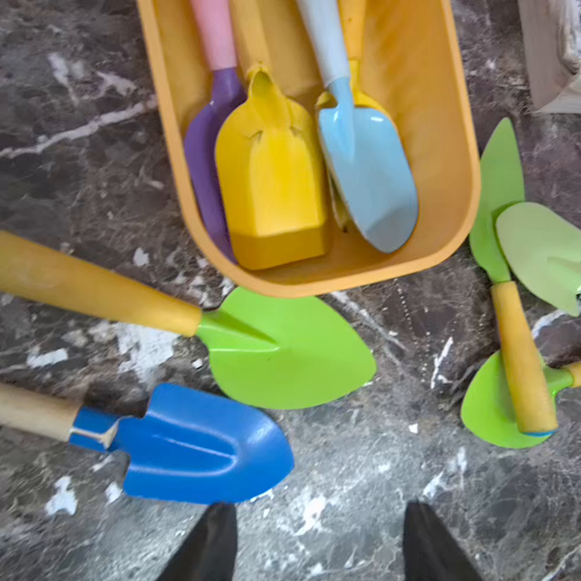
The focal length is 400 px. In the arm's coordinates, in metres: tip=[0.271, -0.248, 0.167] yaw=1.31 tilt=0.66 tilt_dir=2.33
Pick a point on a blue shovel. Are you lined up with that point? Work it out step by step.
Blue shovel: pixel (193, 442)
Going straight down, the gripper lands at: (227, 410)
Gap right in the image ≈ -0.017 m
Gap up in the image ≈ -0.016 m
Image right, in the arm's axes = (cos(yaw), sin(yaw)) = (cos(1.31), sin(1.31)) = (0.258, 0.966)
Image up, in the arm's axes = (-sin(yaw), cos(yaw)) = (-0.966, 0.258)
Move = gap right * image right + gap up * image up = -0.017 * (0.258, 0.966) + (-0.016) * (-0.966, 0.258) = (0.011, -0.021) m
Goal = tip + move = (0.271, -0.248) + (0.011, -0.021) = (0.282, -0.269) m
Length of the move = sqrt(0.011^2 + (-0.021)^2) = 0.024 m
Lined up (within 0.02 m)? 0.024 >= 0.02, so no
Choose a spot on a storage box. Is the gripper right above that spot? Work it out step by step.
Storage box: pixel (442, 96)
Going straight down, the gripper lands at: (227, 410)
Gap right in the image ≈ 0.112 m
Gap up in the image ≈ 0.167 m
Image right, in the arm's axes = (cos(yaw), sin(yaw)) = (cos(1.31), sin(1.31)) = (0.258, 0.966)
Image up, in the arm's axes = (-sin(yaw), cos(yaw)) = (-0.966, 0.258)
Move = gap right * image right + gap up * image up = 0.112 * (0.258, 0.966) + 0.167 * (-0.966, 0.258) = (-0.132, 0.151) m
Goal = tip + move = (0.271, -0.248) + (-0.132, 0.151) = (0.139, -0.097) m
Length of the move = sqrt((-0.132)^2 + 0.151^2) = 0.201 m
Lined up (within 0.02 m)? 0.201 >= 0.02, so no
